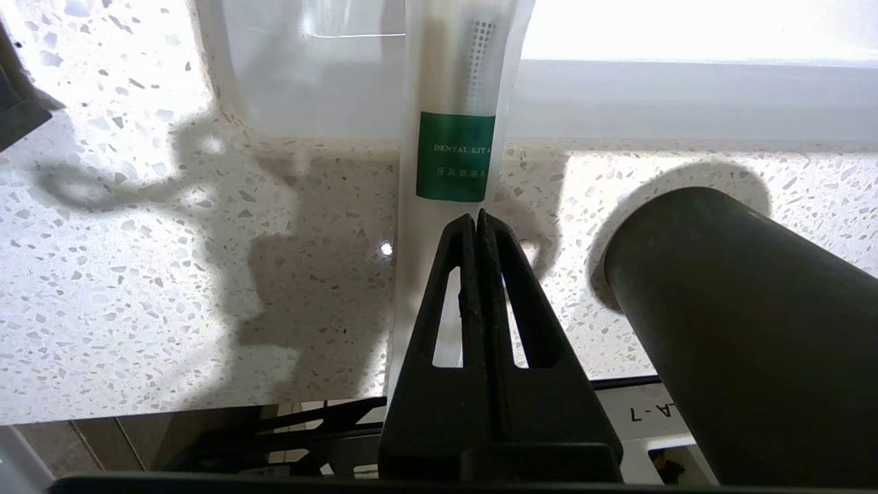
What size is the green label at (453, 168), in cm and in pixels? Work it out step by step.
Real span: about 2.8 cm
Opposite edges: (451, 200), (458, 115)
Span in the image = sqrt((458 - 451)^2 + (200 - 115)^2) = 85 px
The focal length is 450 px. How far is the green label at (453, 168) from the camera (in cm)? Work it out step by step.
Depth = focal length * real span / span in the image = 450 * 2.8 / 85 = 14.8 cm
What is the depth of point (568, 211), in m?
0.176
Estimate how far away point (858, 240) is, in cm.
20.9
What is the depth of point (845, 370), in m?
0.102
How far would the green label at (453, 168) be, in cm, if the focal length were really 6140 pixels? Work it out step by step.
Depth = focal length * real span / span in the image = 6140 * 2.8 / 85 = 202.3 cm
